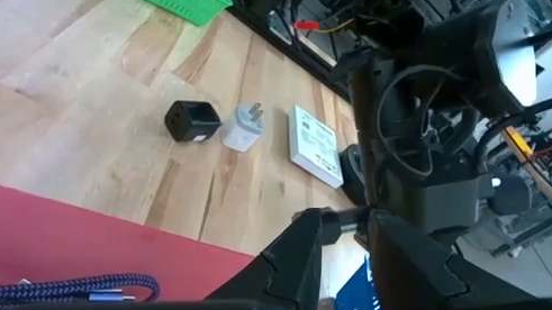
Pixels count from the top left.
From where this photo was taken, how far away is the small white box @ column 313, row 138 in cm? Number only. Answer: 51.3
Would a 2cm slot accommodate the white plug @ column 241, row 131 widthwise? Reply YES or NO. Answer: NO
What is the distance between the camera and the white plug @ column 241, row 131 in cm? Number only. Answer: 39.2
